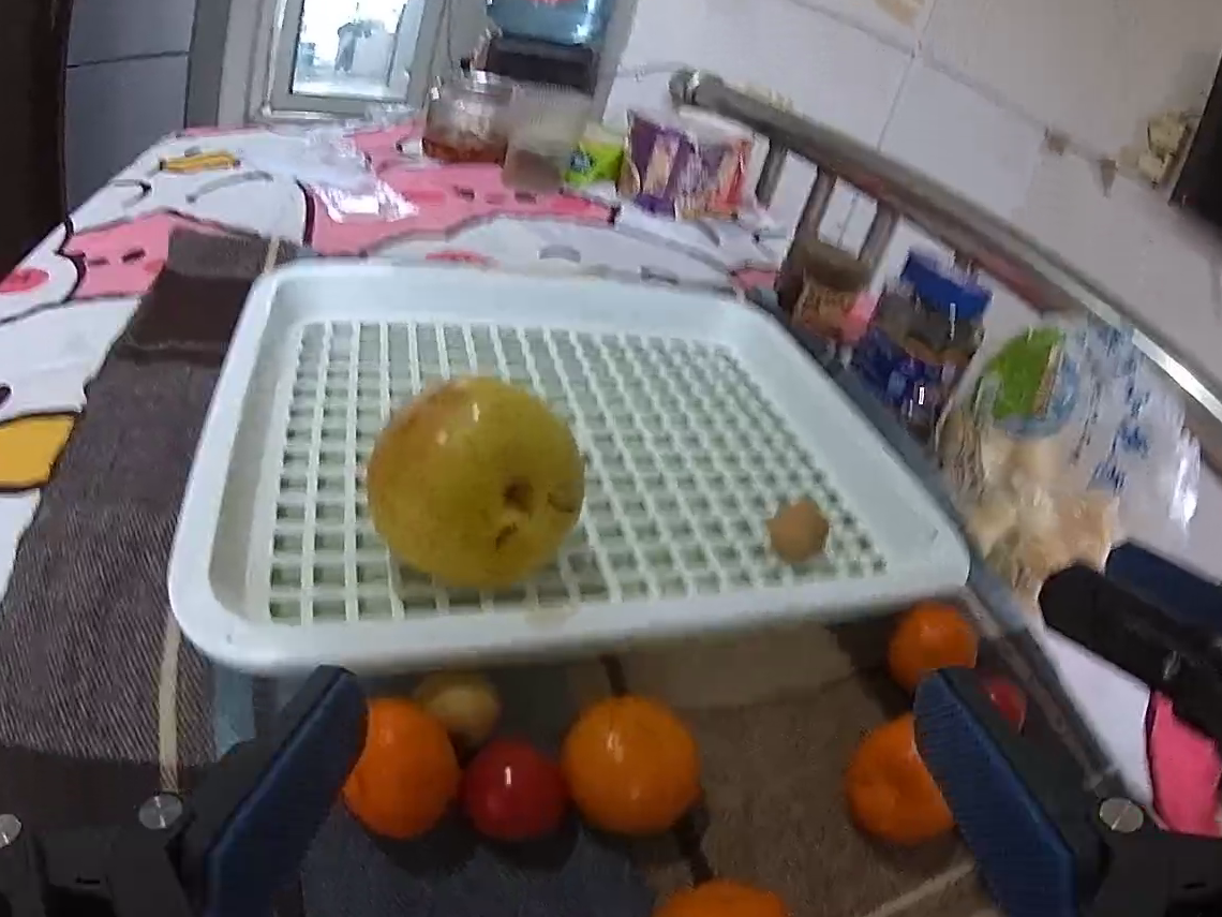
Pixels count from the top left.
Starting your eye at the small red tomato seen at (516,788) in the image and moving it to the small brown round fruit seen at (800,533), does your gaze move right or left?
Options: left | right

right

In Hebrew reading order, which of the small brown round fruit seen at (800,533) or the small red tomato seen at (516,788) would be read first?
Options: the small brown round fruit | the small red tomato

the small brown round fruit

